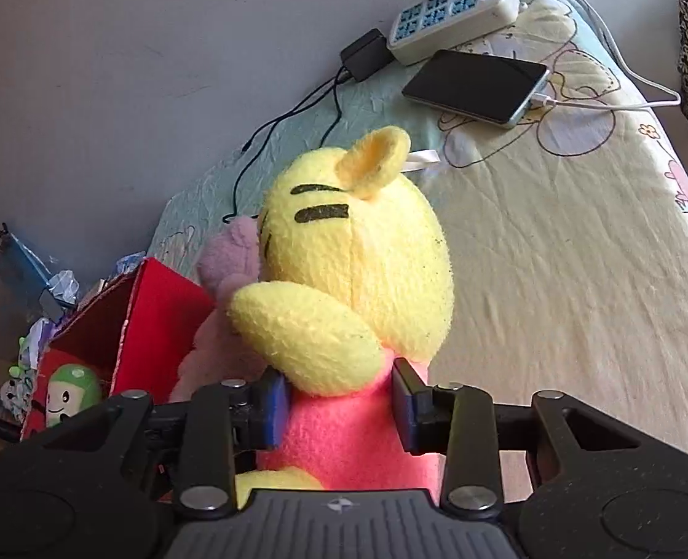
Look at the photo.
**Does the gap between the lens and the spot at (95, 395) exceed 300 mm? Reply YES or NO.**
YES

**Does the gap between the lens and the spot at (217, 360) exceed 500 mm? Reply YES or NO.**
NO

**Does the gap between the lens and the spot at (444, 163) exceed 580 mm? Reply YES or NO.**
NO

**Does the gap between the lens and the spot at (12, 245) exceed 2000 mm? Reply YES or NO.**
NO

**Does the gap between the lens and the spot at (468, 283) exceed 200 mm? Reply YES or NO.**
YES

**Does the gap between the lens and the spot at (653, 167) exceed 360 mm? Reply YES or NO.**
NO

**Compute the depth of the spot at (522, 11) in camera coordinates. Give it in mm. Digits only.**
396

